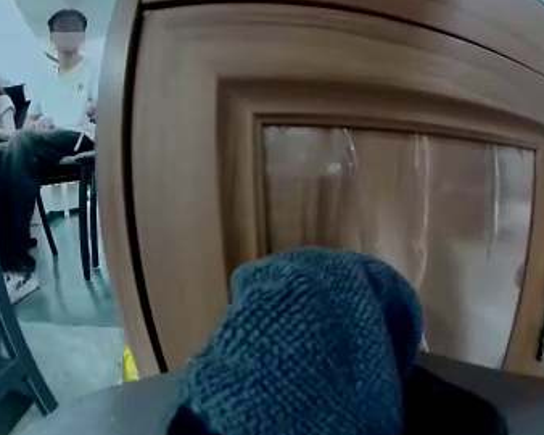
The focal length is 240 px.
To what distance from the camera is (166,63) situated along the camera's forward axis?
0.282 ft

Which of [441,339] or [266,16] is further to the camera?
[441,339]

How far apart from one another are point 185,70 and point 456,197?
0.137 m

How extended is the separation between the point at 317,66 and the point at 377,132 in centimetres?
3.8

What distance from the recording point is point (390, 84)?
88 mm

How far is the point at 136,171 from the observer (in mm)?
92

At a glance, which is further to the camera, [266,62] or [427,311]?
[427,311]

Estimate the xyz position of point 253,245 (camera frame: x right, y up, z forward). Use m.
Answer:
(-0.008, -0.011, 0.100)

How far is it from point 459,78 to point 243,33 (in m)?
0.101

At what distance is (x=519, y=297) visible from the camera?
110 millimetres

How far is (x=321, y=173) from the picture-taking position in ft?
0.328

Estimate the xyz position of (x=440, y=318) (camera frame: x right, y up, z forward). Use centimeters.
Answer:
(9.4, -5.9, 11.0)

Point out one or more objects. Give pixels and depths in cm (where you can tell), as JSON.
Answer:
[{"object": "cloth", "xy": [298, 363]}, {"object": "door panel", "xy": [379, 202], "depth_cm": 10.2}]

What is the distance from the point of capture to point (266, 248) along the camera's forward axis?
0.335ft

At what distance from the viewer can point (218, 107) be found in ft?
0.295

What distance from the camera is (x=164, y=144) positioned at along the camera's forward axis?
9.0cm

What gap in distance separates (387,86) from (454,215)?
0.244 feet
